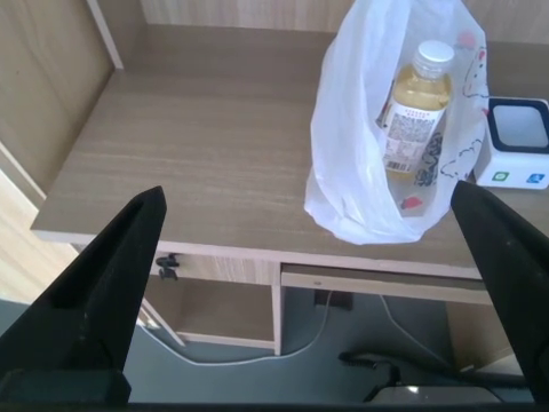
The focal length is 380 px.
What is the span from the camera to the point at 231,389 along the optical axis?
976mm

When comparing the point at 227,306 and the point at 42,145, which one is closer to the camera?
the point at 42,145

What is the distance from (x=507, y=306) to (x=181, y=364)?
3.423ft

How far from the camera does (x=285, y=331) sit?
1064mm

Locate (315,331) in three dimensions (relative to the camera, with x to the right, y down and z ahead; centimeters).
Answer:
(11.3, 35.3, 106.3)

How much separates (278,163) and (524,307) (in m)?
0.43

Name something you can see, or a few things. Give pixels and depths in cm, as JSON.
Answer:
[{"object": "shopping bag", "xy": [347, 171], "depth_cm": 37.3}, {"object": "bottle", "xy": [418, 109], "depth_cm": 41.2}]

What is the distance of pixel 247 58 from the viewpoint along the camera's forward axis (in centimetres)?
65.1

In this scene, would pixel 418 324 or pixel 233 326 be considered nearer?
pixel 233 326

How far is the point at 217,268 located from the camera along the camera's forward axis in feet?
1.75

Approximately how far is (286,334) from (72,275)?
103.1cm

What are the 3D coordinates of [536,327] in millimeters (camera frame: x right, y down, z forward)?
(61, 29, 88)

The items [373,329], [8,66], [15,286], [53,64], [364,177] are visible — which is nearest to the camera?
[364,177]

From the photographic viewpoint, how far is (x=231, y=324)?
963 mm

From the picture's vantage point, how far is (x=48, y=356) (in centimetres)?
7.0

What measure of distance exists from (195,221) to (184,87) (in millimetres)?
259

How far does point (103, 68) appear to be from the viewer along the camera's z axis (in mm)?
614

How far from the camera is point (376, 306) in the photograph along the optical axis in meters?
1.11
